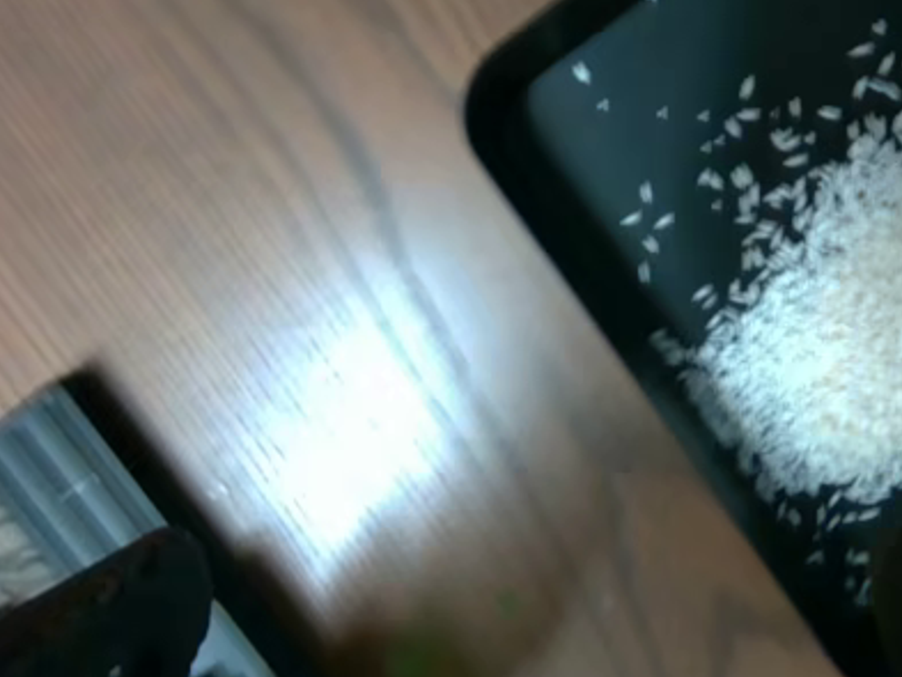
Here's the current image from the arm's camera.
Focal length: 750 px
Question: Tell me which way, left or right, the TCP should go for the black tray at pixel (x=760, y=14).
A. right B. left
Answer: A

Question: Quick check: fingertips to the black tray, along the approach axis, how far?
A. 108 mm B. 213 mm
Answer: B

